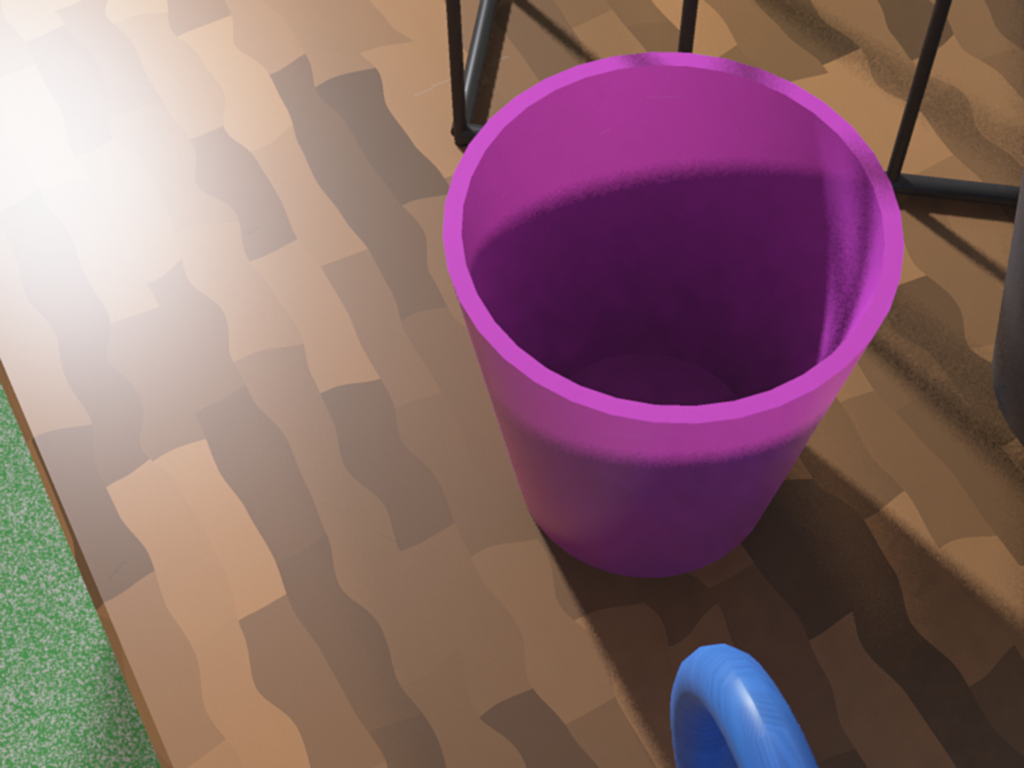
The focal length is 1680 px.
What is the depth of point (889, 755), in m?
0.304
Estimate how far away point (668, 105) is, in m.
0.293
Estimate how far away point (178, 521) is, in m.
0.330
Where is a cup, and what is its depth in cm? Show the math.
Position in the image: (666, 295)
Edge pixels: (519, 483), (774, 75)
Size in the image = sqrt((774 - 519)^2 + (483 - 75)^2) = 481 px
Real size ≈ 8.6 cm
Depth = focal length * real size / size in the image = 1680 * 8.6 / 481 = 30.0 cm
